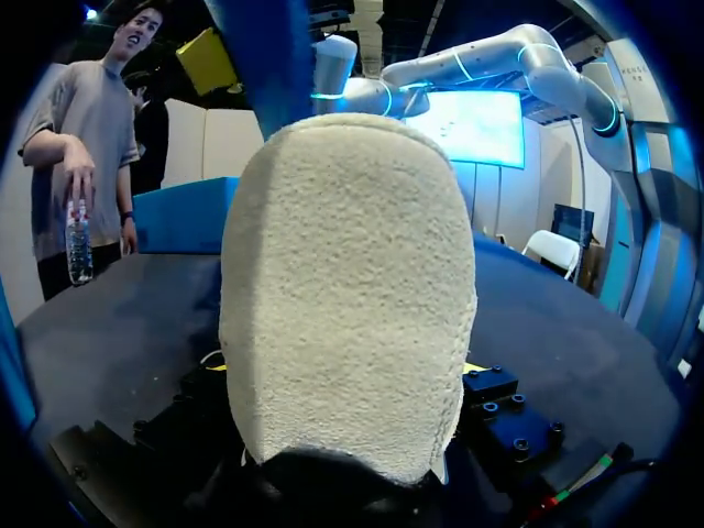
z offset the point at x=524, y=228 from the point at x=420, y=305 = 187.3 cm
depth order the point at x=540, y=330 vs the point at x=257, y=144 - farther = The point at x=257, y=144
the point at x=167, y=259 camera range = 35.5 cm
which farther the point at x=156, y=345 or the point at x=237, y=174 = The point at x=237, y=174
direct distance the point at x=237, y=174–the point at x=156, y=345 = 266.4 cm
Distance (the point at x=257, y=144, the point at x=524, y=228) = 311.2 cm
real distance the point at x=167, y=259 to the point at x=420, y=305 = 48.5 cm
